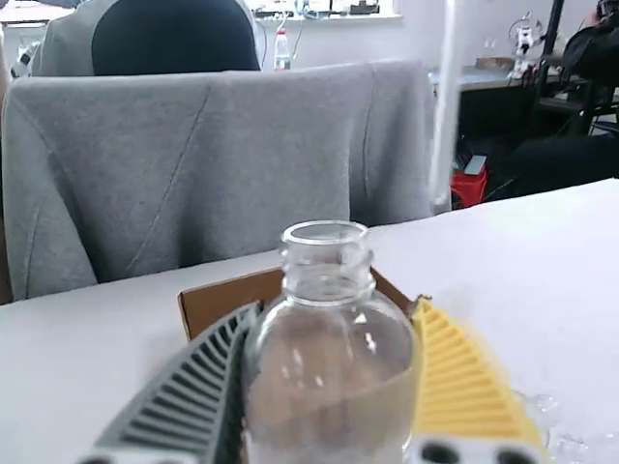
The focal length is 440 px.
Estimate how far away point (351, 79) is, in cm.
50.0
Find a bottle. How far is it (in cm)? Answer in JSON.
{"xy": [330, 372], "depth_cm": 9.2}
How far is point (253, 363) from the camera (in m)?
0.099
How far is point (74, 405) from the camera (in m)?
0.300
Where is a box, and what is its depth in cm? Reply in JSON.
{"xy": [207, 304], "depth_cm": 35.3}
